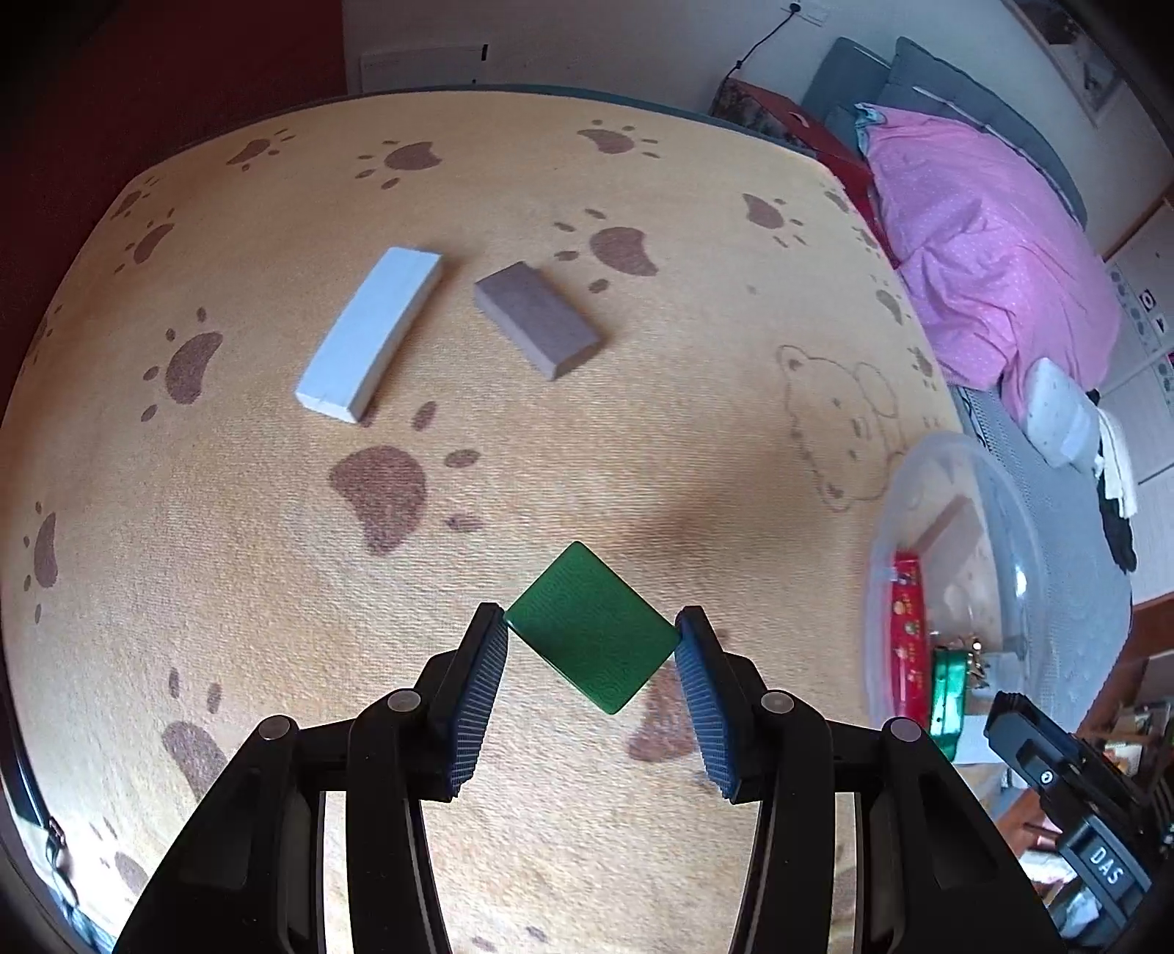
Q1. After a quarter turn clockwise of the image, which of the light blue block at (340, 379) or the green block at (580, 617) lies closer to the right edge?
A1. the light blue block

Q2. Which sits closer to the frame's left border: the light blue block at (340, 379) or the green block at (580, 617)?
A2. the light blue block

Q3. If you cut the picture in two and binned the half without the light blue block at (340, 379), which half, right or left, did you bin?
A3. right

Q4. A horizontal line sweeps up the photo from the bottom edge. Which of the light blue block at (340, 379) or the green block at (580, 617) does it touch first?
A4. the green block

